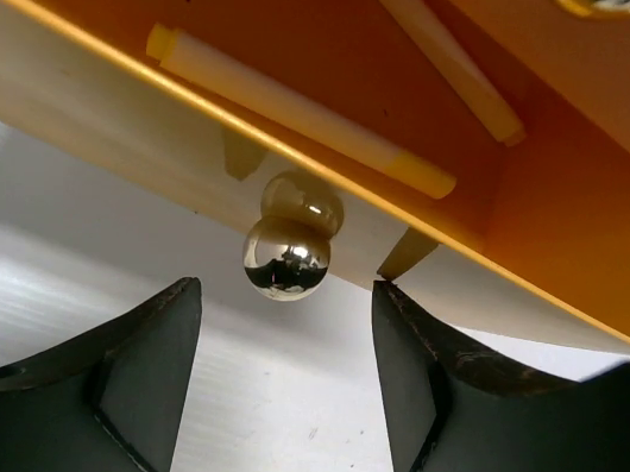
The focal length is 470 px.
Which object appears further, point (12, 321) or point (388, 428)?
point (12, 321)

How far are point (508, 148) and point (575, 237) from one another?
61 mm

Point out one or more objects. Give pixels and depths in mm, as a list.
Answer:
- chrome knob (288,259): 115 mm

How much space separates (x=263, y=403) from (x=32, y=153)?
0.578 ft

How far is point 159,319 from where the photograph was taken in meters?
0.107

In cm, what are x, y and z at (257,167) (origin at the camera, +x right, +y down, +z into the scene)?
(-1.2, -1.4, 9.6)

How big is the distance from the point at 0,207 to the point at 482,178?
219 mm

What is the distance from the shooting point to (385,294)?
128 millimetres

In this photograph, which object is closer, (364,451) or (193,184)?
(193,184)

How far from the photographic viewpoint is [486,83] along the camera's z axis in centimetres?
19.9

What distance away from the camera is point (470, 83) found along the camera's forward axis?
199 millimetres

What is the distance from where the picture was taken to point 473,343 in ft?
0.308

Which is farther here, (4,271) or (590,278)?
(4,271)

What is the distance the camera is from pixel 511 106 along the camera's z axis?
21.1 centimetres

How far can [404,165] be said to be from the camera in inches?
7.11

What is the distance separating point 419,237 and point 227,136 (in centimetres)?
4.6

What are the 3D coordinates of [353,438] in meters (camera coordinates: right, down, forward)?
(0.024, 0.126, 0.290)

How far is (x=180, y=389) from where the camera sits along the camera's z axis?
12.4cm
